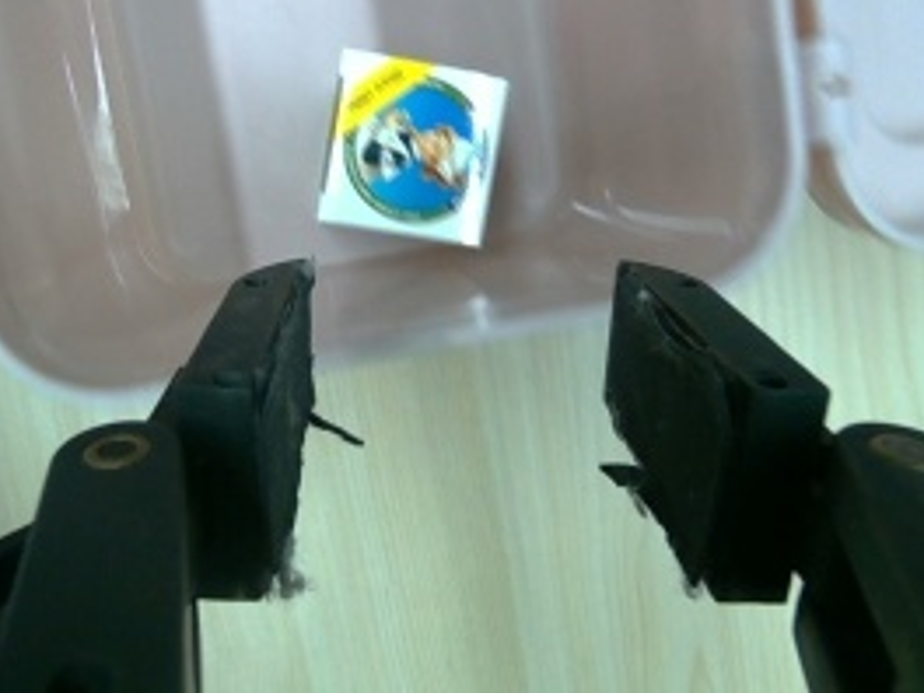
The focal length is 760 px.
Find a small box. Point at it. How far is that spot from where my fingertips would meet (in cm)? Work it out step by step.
Where the fingertips would meet: pixel (454, 316), depth ≈ 11.2 cm
Small box: pixel (418, 110), depth ≈ 19.9 cm
Ahead = object depth − fingertip depth = 19.9 − 11.2 = 8.7 cm
Right of the fingertips ≈ -0.3 cm
Down from the fingertips ≈ -4.9 cm
Straight-line distance = √(ahead² + right² + down²) = √(8.7² + (-0.3)² + (-4.9)²) = 10.0 cm
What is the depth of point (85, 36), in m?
0.244
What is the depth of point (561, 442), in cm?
28.0
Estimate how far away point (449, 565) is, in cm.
28.2
